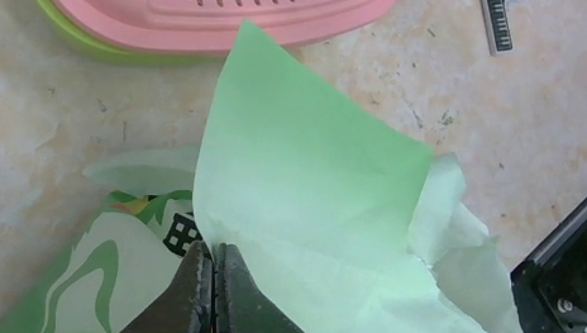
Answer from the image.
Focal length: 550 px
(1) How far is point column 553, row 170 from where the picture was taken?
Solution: 60.3 cm
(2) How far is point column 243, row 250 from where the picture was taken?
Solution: 16.6 cm
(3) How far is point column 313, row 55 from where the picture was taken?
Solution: 48.6 cm
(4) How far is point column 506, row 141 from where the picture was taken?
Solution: 57.9 cm
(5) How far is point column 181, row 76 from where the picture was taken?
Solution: 42.1 cm
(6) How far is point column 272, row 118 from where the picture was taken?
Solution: 16.9 cm
